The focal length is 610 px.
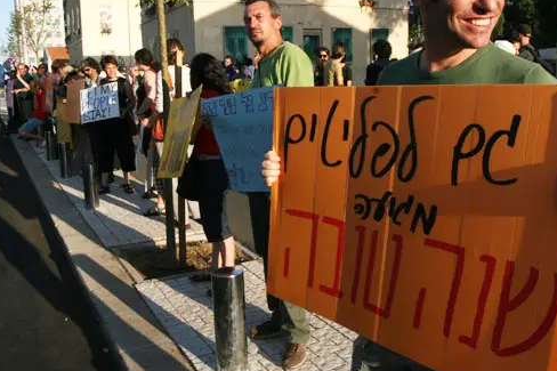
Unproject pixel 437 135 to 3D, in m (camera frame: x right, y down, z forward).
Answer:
(0.46, -0.14, 1.74)

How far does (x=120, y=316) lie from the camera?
170 inches

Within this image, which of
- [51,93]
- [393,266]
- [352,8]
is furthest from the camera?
[352,8]

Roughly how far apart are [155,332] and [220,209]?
0.94m

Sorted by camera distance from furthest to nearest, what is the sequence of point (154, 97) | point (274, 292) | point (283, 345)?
1. point (154, 97)
2. point (283, 345)
3. point (274, 292)

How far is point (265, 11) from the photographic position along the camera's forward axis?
351 cm

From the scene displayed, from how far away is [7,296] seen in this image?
5093 millimetres

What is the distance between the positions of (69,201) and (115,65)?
79.9 inches

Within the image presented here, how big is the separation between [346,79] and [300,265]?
35.3 ft

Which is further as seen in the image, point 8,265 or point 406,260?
point 8,265

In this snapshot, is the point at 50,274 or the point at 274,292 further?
the point at 50,274

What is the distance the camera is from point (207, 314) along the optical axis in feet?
14.1

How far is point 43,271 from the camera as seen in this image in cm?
574

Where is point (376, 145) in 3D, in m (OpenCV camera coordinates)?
(0.31, -0.13, 1.92)

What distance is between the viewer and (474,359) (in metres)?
1.65

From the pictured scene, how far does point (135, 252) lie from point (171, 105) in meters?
1.75

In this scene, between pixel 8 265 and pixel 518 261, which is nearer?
pixel 518 261

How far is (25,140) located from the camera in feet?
55.4

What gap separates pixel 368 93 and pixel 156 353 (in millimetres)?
2450

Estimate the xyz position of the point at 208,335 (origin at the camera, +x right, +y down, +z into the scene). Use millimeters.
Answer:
(-455, 968, 3954)

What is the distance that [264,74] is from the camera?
348 cm

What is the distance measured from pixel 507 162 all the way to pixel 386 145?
41 centimetres

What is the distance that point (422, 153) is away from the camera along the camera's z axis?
1.78 meters
